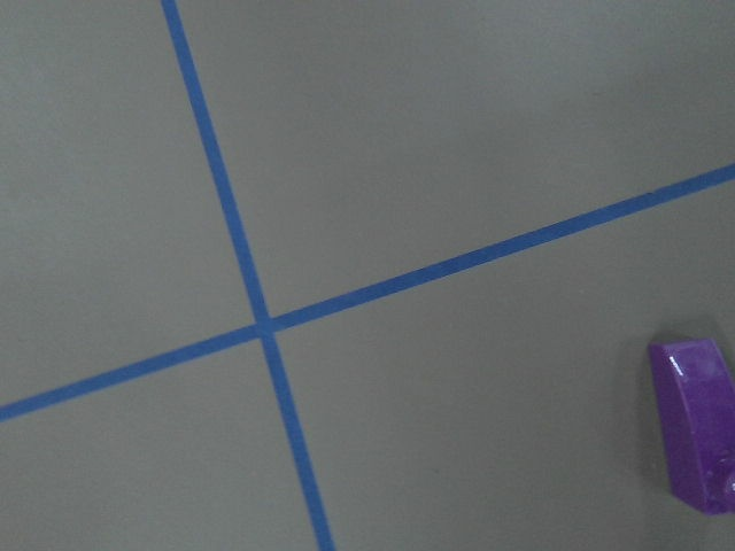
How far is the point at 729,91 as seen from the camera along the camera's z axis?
0.36m

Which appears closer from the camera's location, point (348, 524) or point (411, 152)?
point (348, 524)

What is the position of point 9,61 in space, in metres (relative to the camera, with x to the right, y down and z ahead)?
(-0.256, -0.156, 0.380)

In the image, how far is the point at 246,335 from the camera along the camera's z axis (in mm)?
353

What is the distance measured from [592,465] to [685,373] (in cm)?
8.0

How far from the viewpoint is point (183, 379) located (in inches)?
13.85

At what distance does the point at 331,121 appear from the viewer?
0.37 m

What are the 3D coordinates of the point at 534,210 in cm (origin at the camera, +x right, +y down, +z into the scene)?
(11.0, -4.5, 35.5)

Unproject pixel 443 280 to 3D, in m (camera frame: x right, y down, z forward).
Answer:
(0.050, 0.001, 0.352)

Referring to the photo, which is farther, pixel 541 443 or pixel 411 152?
pixel 411 152

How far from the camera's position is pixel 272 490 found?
34.2 centimetres

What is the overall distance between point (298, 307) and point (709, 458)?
0.853 ft

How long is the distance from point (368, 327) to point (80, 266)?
0.20 m

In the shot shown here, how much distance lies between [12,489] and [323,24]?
14.83 inches

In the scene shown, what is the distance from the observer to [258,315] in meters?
0.35

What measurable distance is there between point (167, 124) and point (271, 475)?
24.8cm

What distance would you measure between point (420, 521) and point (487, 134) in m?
0.26

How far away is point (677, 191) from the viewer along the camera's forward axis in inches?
13.87

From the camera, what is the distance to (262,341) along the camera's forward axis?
352 millimetres

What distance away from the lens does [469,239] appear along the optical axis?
0.35 meters
